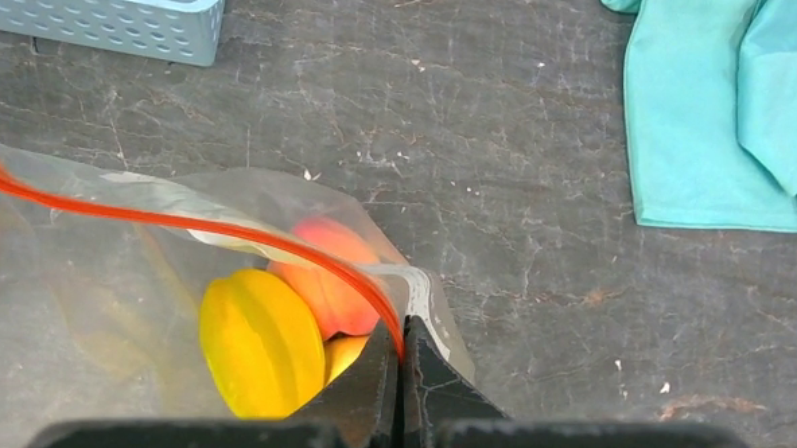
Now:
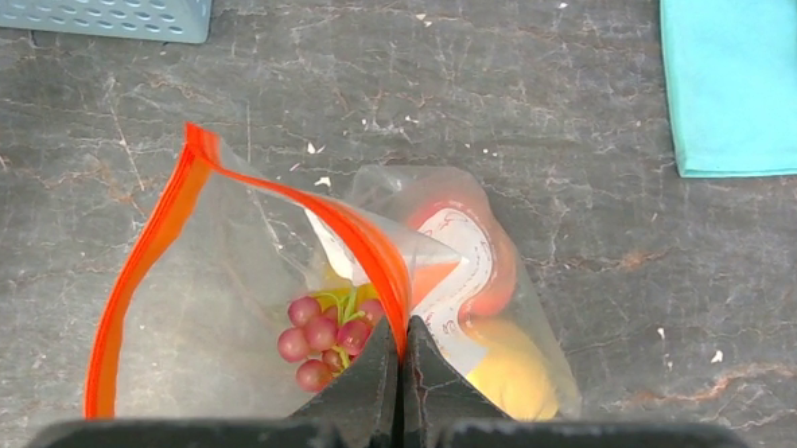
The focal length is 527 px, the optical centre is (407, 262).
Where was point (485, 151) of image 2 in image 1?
[468, 189]
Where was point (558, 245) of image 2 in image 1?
[530, 280]
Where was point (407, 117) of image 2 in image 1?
[399, 153]
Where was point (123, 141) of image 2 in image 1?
[121, 154]
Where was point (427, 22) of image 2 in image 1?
[421, 67]
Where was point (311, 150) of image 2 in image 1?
[307, 176]
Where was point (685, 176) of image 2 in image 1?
[641, 224]
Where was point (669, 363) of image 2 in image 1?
[624, 393]
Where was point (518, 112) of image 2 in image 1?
[499, 156]
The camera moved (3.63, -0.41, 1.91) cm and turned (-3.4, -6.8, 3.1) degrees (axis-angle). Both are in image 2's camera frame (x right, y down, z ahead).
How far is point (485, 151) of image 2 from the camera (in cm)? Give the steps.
In image 1: (468, 189)
Lens distortion: small
Without the rotation = (468, 189) rotated by (3.4, 6.8, -3.1) degrees = (528, 150)
Disparity in x = 528 − 485 = 43 px
Pixels from centre = 528 − 407 = 121 px
Depth = (focal length × move right − pixels from centre × move ahead) / disparity = (527 × 3.63 − 121 × 1.91) / 43 = (1913.01 − 231.11) / 43 = 1681.9 / 43 = 39.1 cm
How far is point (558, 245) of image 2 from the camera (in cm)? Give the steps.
In image 1: (530, 280)
Lens distortion: small
Without the rotation = (530, 280) rotated by (3.4, 6.8, -3.1) degrees = (598, 240)
Disparity in x = 598 − 558 = 40 px
Pixels from centre = 598 − 407 = 191 px
Depth = (focal length × move right − pixels from centre × move ahead) / disparity = (527 × 3.63 − 191 × 1.91) / 40 = (1913.01 − 364.81) / 40 = 1548.2 / 40 = 38.7 cm
